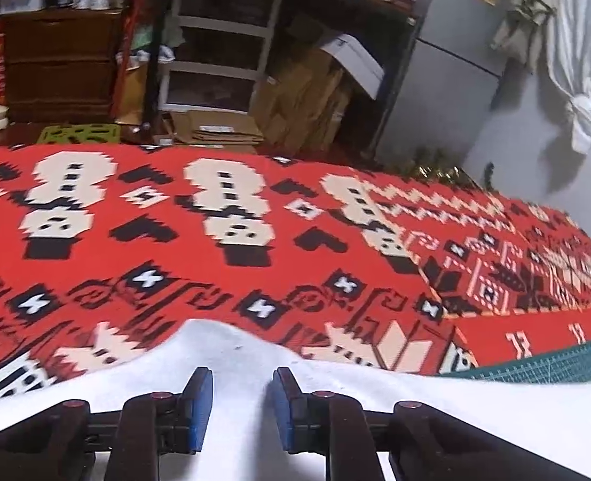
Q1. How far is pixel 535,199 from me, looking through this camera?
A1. Roughly 151.8 cm from the viewpoint.

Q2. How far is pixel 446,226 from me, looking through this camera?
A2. Roughly 40.2 cm from the viewpoint.

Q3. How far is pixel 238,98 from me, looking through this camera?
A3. Roughly 178.1 cm from the viewpoint.

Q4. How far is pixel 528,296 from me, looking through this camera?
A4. Roughly 34.7 cm from the viewpoint.

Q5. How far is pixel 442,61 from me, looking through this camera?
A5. Roughly 148.1 cm from the viewpoint.

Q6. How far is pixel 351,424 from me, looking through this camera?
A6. Roughly 8.3 cm from the viewpoint.

